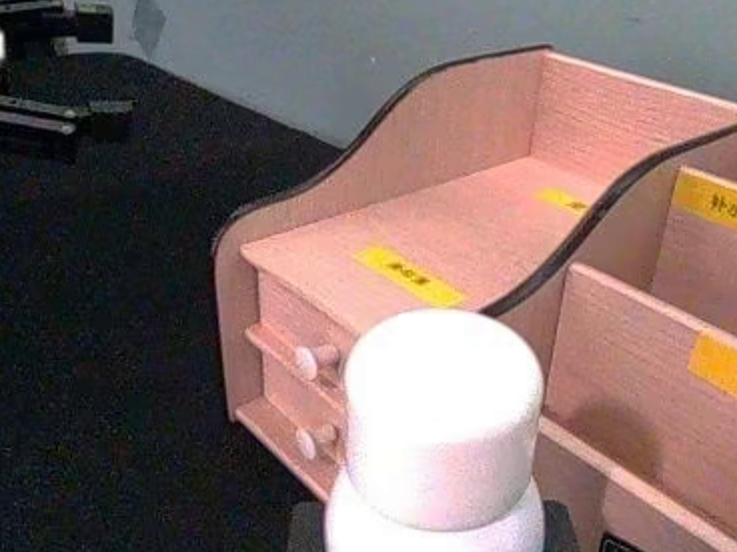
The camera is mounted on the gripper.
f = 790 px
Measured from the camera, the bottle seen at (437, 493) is 122 mm away.
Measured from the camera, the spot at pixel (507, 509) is 129 mm away.
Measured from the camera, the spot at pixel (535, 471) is 214 mm away.
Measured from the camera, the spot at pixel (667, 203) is 286 mm away.
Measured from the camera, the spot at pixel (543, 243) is 319 mm away.
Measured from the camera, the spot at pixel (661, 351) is 237 mm away.
